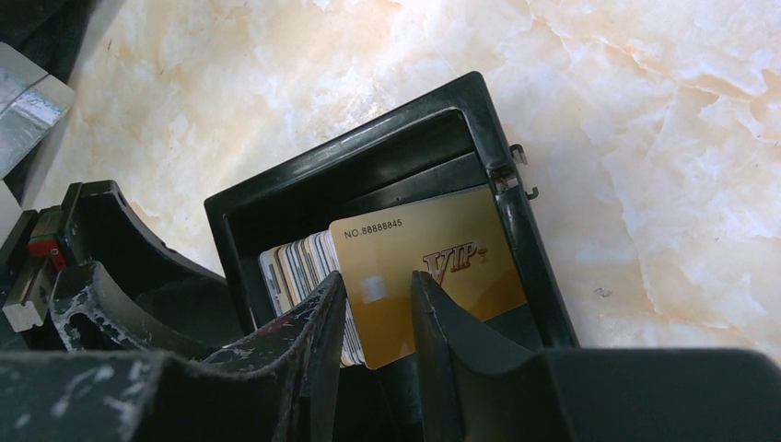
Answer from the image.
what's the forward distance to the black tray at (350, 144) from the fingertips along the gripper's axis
34 mm
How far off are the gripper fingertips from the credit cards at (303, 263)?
32 mm
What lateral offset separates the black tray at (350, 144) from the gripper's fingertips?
11 mm left
